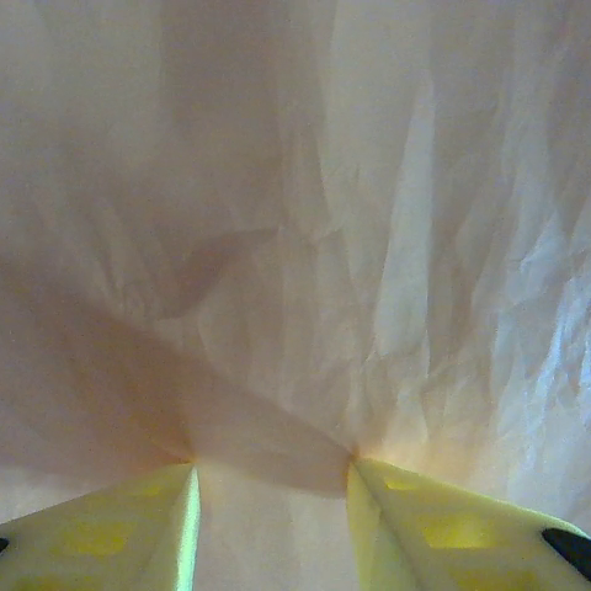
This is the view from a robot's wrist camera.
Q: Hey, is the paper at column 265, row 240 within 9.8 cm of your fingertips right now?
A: yes
